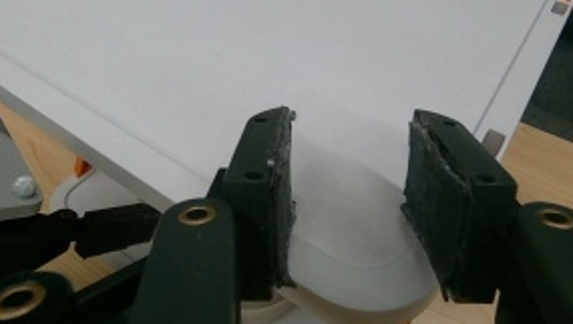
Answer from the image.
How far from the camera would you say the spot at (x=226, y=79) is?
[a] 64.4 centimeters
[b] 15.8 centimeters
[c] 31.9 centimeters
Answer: [b] 15.8 centimeters
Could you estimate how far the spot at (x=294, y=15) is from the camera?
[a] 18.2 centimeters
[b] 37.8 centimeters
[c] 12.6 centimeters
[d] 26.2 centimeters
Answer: [a] 18.2 centimeters
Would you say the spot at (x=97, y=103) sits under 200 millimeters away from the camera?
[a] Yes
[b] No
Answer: [a] Yes
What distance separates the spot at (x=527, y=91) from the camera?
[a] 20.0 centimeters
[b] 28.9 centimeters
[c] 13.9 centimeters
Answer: [c] 13.9 centimeters
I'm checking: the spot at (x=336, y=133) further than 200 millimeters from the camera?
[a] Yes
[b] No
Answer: [b] No
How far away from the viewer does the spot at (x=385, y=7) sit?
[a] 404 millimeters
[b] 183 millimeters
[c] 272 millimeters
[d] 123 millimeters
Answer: [b] 183 millimeters
